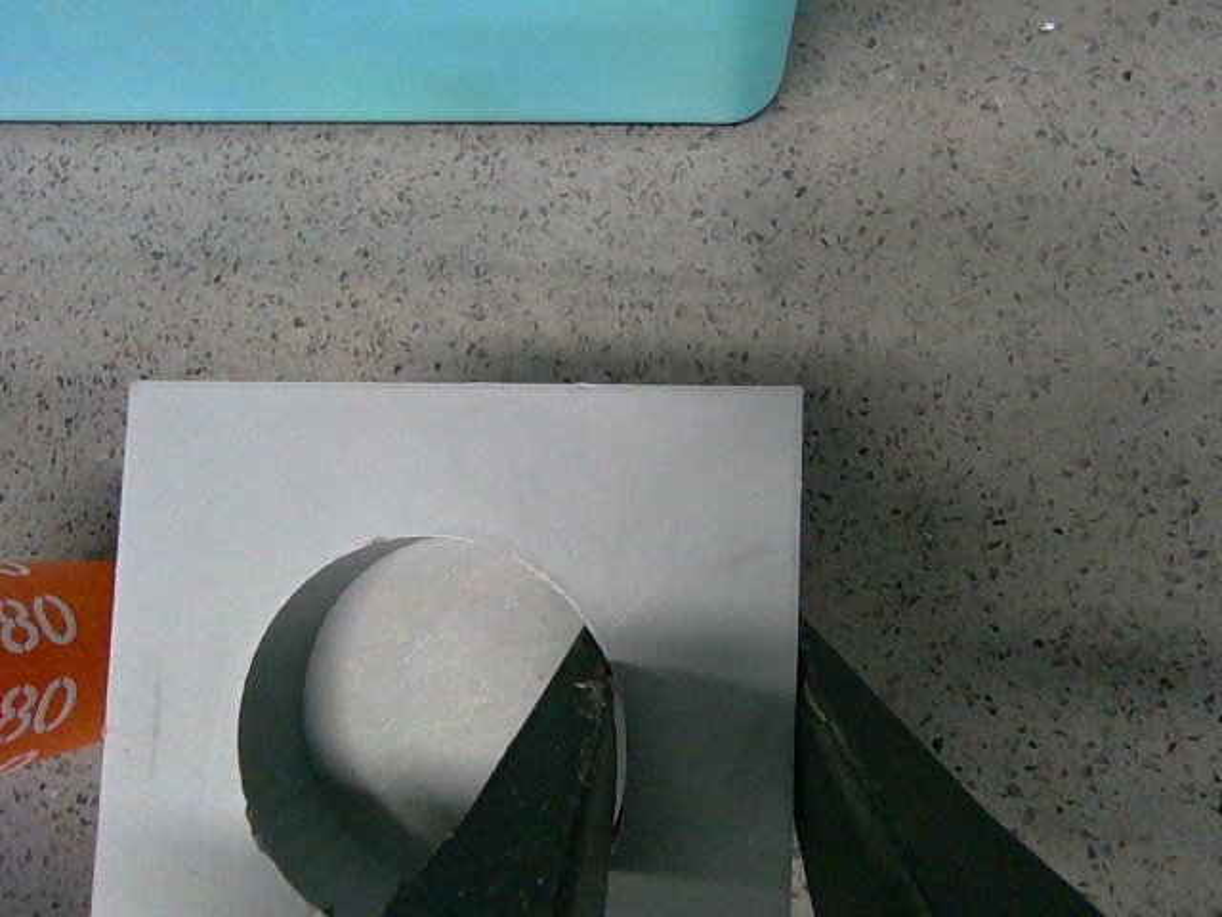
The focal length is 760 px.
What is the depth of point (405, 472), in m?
0.09
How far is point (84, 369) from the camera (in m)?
0.20
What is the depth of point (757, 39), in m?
0.14
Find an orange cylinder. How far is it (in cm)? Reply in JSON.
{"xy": [58, 602], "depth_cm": 16.1}
